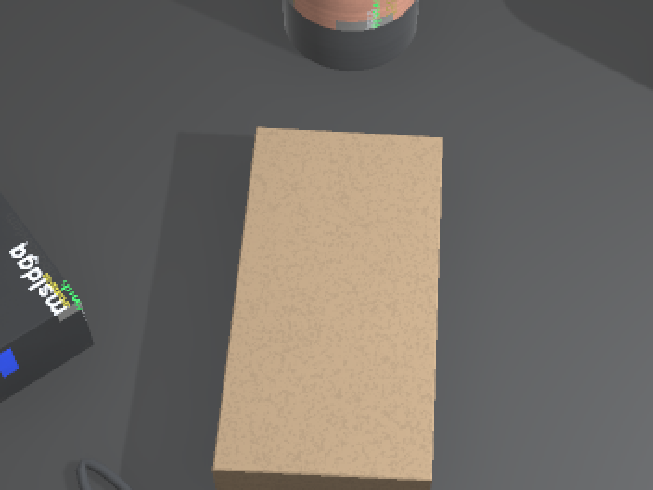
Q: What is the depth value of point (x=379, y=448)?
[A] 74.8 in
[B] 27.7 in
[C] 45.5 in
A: [B] 27.7 in
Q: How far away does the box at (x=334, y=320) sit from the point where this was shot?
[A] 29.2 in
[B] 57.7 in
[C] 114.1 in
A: [A] 29.2 in
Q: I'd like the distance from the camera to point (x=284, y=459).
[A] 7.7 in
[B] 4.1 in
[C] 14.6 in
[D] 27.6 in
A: [D] 27.6 in
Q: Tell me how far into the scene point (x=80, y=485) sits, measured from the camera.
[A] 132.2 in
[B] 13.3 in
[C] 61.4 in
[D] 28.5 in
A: [D] 28.5 in
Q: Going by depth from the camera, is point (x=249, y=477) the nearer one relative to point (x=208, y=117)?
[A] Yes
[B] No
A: [A] Yes
